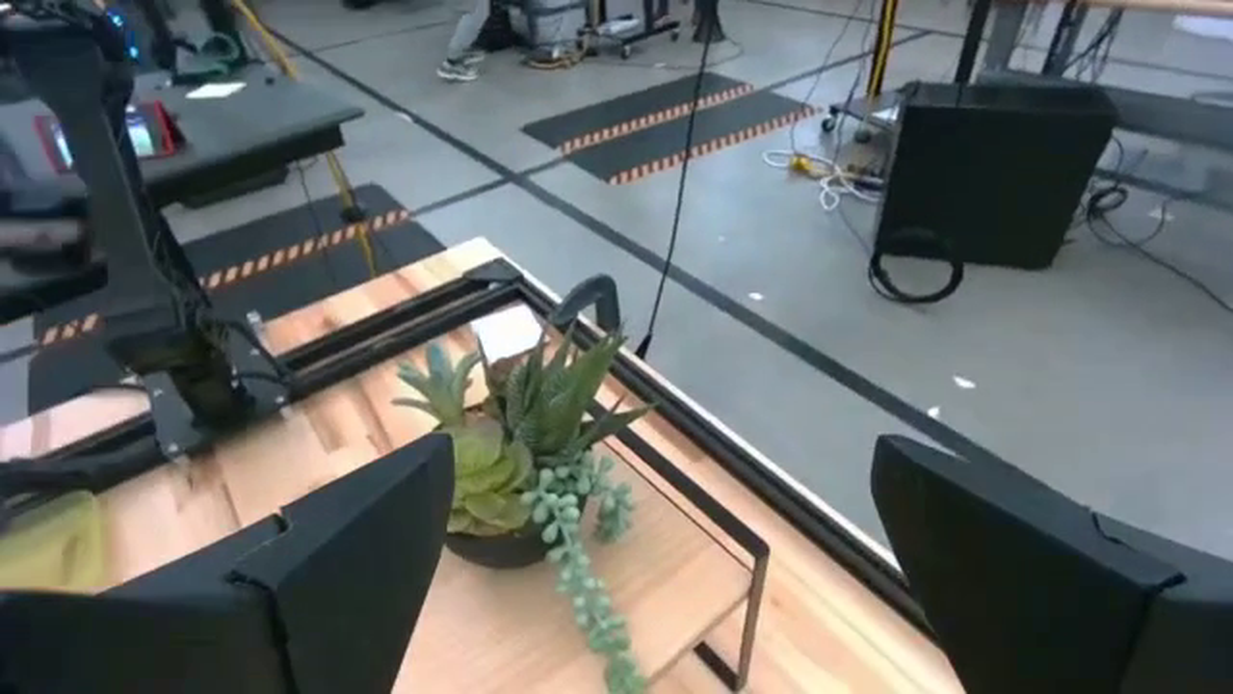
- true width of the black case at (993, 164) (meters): 0.631
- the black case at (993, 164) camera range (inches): 80.3
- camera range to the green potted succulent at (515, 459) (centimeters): 32.6
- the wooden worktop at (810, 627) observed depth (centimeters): 47.6
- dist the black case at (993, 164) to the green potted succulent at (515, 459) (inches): 88.7
